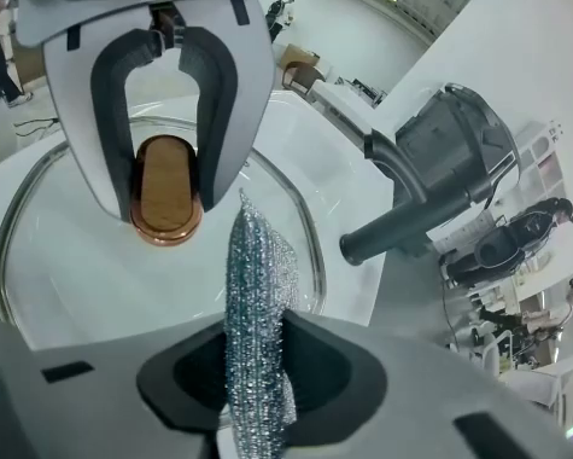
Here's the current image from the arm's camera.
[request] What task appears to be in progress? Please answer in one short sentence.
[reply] A round lid appears to be held by its knob so that it can be wiped with a silver cloth.
[request] Pick the nearer of the surface at (363, 253) and the surface at (231, 150). Answer in a sentence.
[reply] The surface at (231, 150) is closest.
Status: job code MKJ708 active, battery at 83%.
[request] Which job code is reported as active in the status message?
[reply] Job code MKJ708
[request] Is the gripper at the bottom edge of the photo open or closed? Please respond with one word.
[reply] Closed
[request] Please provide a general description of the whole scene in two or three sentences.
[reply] Two grippers face each other over a white surface, one holding a sparkly silver cloth-like item and the other grasping the brown and copper-coloured knob of what appears to be a round, clear lid. A dark grey device with a tubular arm stands to the right. In the background is a bright indoor space with people and furniture.
